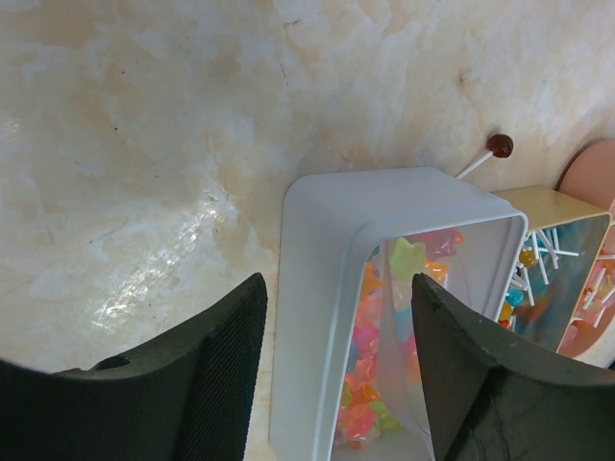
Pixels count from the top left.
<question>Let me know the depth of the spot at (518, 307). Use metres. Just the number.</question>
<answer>0.326</answer>
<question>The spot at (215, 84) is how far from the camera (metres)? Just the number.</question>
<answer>0.159</answer>
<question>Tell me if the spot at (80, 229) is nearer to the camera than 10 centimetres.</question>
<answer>nope</answer>
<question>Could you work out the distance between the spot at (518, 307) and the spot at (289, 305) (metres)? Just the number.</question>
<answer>0.220</answer>
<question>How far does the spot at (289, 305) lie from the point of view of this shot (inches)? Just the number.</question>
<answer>8.0</answer>
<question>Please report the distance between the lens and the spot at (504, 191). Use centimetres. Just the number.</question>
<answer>27.0</answer>
